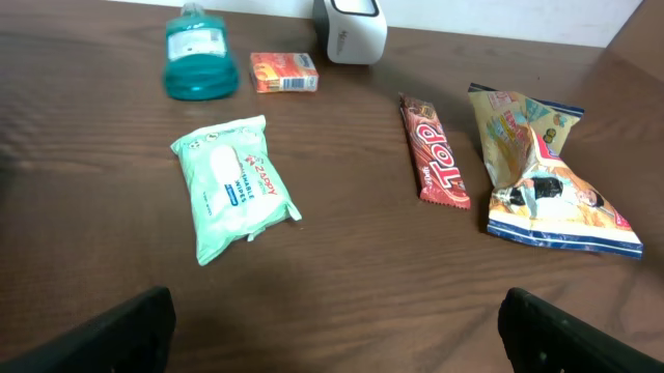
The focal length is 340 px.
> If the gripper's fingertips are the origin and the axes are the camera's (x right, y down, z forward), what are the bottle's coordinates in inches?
(-5.3, -5.8, 9.9)
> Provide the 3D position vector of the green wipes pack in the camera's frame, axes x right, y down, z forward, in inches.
(-2.7, 0.4, 9.7)
